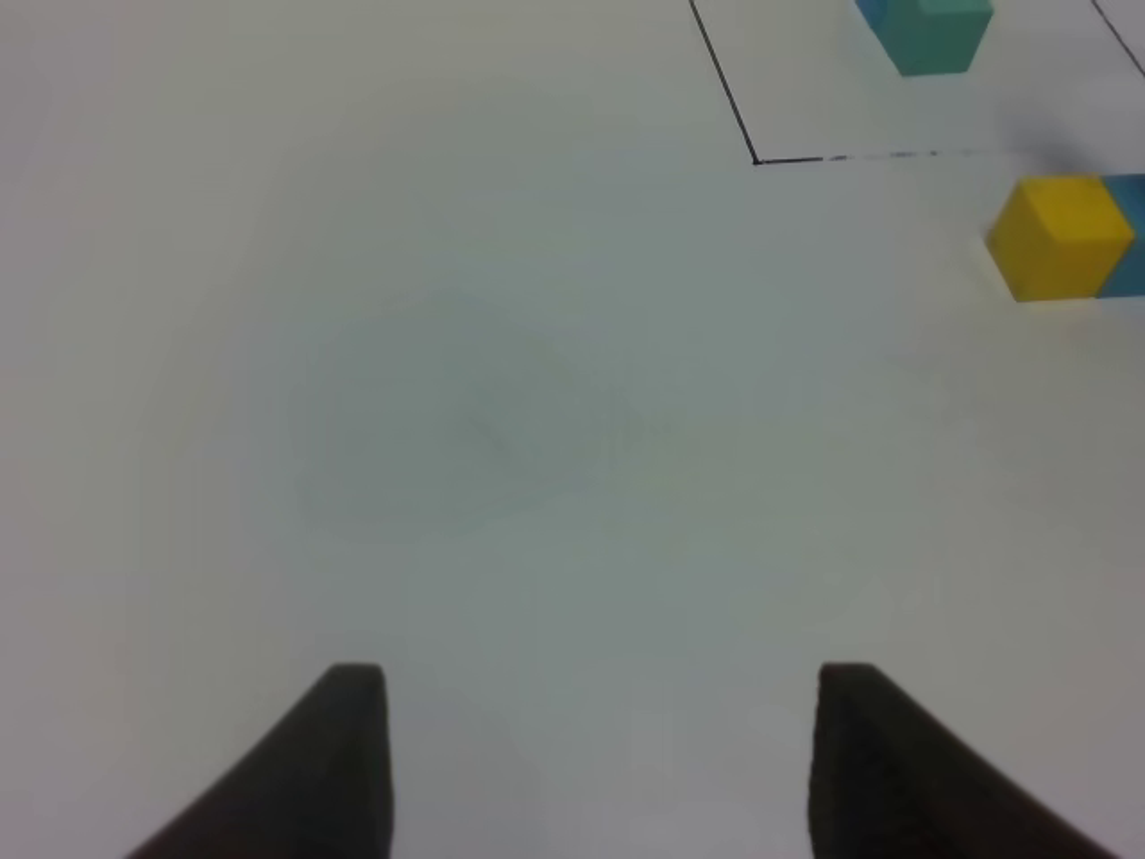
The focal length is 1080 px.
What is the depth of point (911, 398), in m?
0.399
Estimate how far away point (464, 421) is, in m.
0.382
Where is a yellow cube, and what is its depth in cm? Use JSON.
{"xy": [1060, 238], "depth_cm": 40.8}
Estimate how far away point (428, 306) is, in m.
0.415
